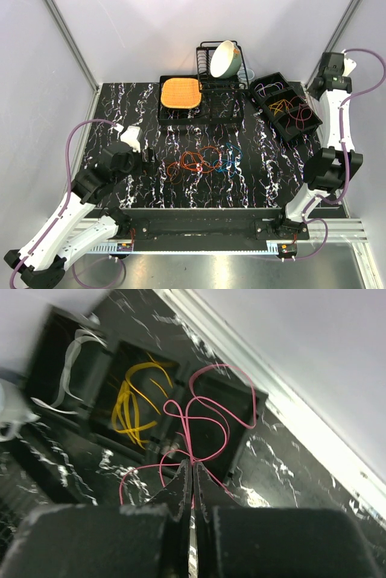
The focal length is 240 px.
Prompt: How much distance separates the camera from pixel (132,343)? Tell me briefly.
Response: Estimated at 34.4 cm.

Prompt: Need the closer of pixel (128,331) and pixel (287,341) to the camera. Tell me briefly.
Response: It looks like pixel (287,341) is nearer.

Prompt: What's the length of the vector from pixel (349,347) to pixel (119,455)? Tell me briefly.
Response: Somewhere around 37.4 cm.

